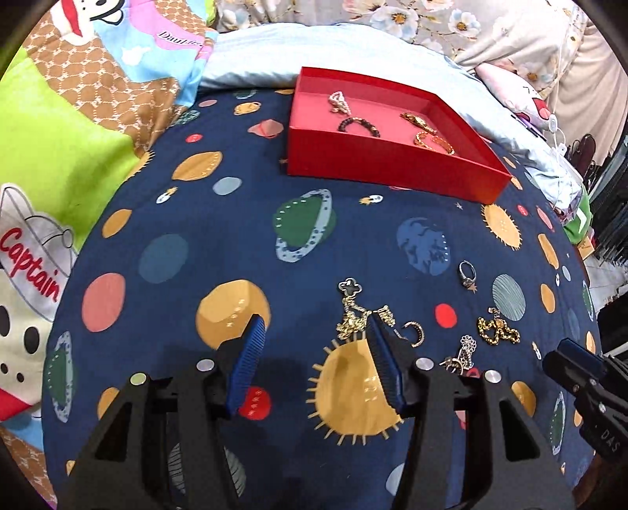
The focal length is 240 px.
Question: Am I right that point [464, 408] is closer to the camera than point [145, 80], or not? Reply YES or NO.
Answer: YES

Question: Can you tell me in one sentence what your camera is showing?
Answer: My black grippers with blue tips are over a navy, planet-patterned fabric surface scattered with small pieces of jewellery, with an open box holding more jewellery at the back and colourful bedding around it.

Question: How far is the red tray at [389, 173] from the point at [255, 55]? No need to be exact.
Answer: I'd say 0.41 metres.

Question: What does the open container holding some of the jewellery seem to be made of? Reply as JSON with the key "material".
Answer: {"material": "cardboard"}

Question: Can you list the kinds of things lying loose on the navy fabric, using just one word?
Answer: Jewellery

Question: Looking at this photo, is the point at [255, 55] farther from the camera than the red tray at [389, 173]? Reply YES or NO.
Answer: YES

